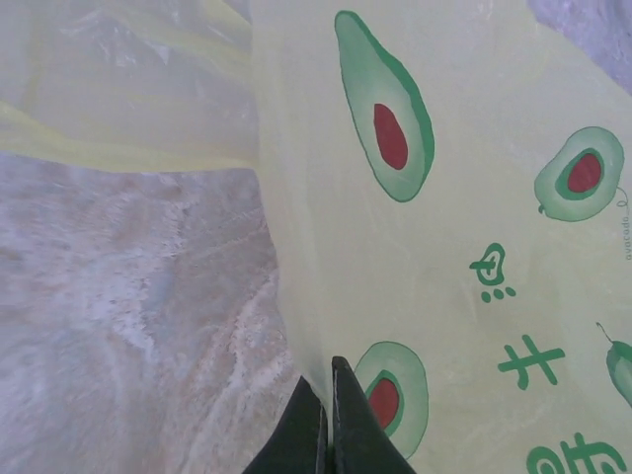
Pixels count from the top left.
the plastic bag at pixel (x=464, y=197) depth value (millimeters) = 246
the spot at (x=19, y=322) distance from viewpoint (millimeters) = 168
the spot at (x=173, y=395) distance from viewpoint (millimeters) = 179
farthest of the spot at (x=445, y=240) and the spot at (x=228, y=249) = spot at (x=445, y=240)
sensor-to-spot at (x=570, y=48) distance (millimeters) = 319
